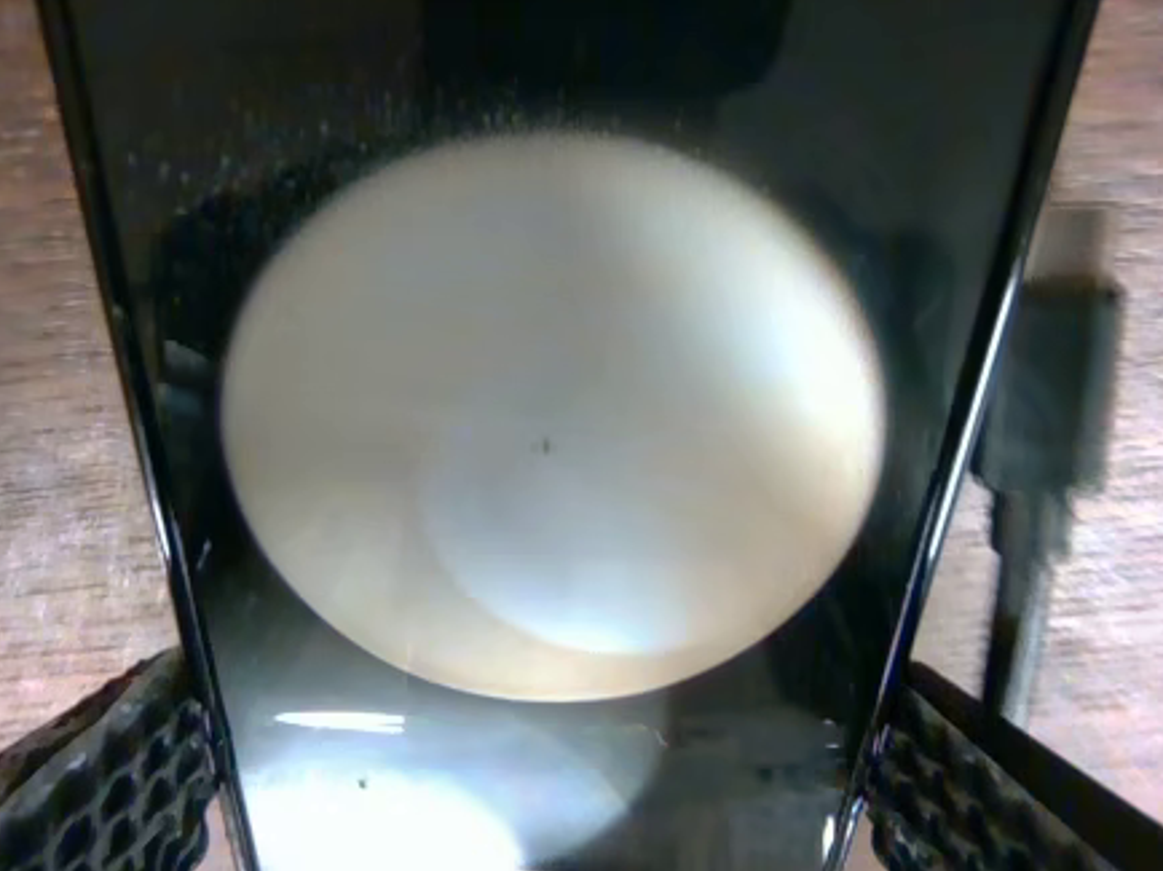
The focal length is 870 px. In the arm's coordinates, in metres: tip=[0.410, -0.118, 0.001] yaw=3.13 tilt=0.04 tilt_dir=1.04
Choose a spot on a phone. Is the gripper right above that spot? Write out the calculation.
Phone: at (840, 49)
Going straight down, the gripper lands at: (549, 703)
Offset right in the picture ≈ 0.020 m
Offset up in the picture ≈ 0.067 m
Picture right, in the arm's axes = (cos(yaw), sin(yaw)) = (cos(3.13), sin(3.13)) = (-1.000, 0.012)
Picture up, in the arm's axes = (-sin(yaw), cos(yaw)) = (-0.012, -1.000)
Move = offset right · picture right + offset up · picture up = 0.020 · (-1.000, 0.012) + 0.067 · (-0.012, -1.000) = (-0.021, -0.067) m
Goal = tip + move = (0.410, -0.118) + (-0.021, -0.067) = (0.389, -0.185) m
Distance to move = √((-0.021)² + (-0.067)²) = 0.070 m
Lined up (within 0.02 m)? 0.070 ≥ 0.02, so no
